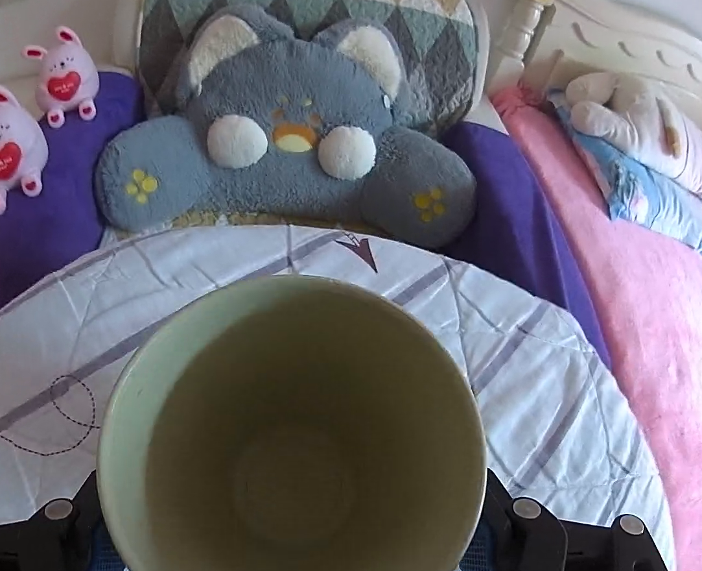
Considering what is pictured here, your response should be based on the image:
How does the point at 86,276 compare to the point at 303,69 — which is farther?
the point at 303,69

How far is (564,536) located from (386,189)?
2.093 ft

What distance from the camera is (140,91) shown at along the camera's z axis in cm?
63.4

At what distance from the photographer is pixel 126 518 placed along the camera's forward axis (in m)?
0.060

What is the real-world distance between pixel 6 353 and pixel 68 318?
0.146ft

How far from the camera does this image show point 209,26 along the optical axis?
1.861ft

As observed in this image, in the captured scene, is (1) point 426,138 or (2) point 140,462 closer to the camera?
(2) point 140,462

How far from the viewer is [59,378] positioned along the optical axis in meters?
0.160

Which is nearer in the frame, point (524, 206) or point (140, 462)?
point (140, 462)

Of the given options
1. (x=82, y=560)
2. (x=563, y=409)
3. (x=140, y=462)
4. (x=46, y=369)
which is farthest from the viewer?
(x=563, y=409)

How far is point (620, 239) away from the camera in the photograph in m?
0.665

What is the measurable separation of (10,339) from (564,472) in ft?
1.103

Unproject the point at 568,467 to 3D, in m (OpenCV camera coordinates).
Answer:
(0.139, 0.106, 0.201)

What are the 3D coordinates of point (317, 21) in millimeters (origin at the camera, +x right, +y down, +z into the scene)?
(-43, -502, 638)

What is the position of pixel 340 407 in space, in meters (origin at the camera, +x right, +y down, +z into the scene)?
(-0.003, 0.038, 0.120)

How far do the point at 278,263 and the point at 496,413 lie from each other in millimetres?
156

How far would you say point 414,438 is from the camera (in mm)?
98

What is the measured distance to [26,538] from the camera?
4.8 centimetres

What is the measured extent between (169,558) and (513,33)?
3.581 ft

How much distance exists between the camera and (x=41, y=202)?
405 millimetres

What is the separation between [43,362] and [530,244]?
59.3 centimetres

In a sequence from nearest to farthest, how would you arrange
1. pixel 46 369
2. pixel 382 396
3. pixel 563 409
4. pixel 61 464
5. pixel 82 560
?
pixel 82 560 < pixel 382 396 < pixel 61 464 < pixel 46 369 < pixel 563 409

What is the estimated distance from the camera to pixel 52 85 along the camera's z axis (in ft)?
1.476
